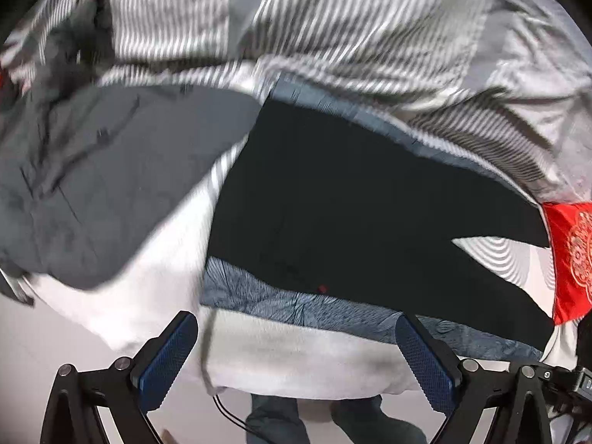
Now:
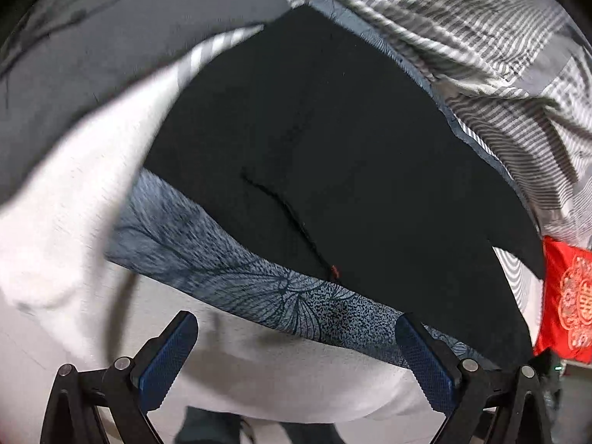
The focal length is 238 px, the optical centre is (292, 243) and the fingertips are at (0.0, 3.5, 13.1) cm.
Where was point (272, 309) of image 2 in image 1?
[289, 314]
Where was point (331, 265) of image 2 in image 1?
[319, 286]
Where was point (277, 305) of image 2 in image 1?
[292, 312]
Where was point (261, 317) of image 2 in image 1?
[284, 319]
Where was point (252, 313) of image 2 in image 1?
[279, 318]
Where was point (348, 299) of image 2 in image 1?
[332, 303]
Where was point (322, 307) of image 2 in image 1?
[318, 310]
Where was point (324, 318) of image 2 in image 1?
[319, 315]
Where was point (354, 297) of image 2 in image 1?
[336, 301]
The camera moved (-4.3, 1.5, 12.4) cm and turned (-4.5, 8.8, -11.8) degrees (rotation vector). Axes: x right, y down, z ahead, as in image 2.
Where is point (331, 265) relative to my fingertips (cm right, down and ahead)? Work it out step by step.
In image 1: (319, 286)
Lens distortion: small
Corrected for the turn = (319, 286) rotated by (4.5, -8.8, 11.8) degrees = (275, 268)
Shift in x = 275 − 331 = -56 px
Pixels from centre = 275 − 292 = -17 px
Depth = (focal length × move right − pixels from centre × move ahead) ÷ shift = (238 × (-4.3) − (-17) × 12.4) ÷ (-56) = (-1023.4 − (-210.8)) ÷ (-56) = -812.6 ÷ (-56) = 14.5 cm
Right of the camera = (x − centre x) × depth ÷ focal length = (331 − 292) × 14.5 ÷ 238 = 2.4 cm
Down from the camera = (y − centre y) × depth ÷ focal length = (265 − 243) × 14.5 ÷ 238 = 1.3 cm
Offset = (right, down, depth) − fingertips = (2.4, 1.3, 14.5) − (0.0, 3.5, 13.1) = (2.4, -2.2, 1.4) cm
Between the fingers? no
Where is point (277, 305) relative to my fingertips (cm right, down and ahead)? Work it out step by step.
In image 1: (292, 312)
Lens distortion: small
Corrected for the turn = (292, 312) rotated by (4.5, -8.8, 11.8) degrees = (243, 288)
Shift in x = 243 − 277 = -34 px
Pixels from centre = 243 − 292 = -49 px
Depth = (focal length × move right − pixels from centre × move ahead) ÷ shift = (238 × (-4.3) − (-49) × 12.4) ÷ (-34) = (-1023.4 − (-607.6)) ÷ (-34) = -415.8 ÷ (-34) = 12.2 cm
Right of the camera = (x − centre x) × depth ÷ focal length = (277 − 292) × 12.2 ÷ 238 = -0.8 cm
Down from the camera = (y − centre y) × depth ÷ focal length = (305 − 243) × 12.2 ÷ 238 = 3.2 cm
Offset = (right, down, depth) − fingertips = (-0.8, 3.2, 12.2) − (0.0, 3.5, 13.1) = (-0.8, -0.3, -0.9) cm
Between the fingers? yes
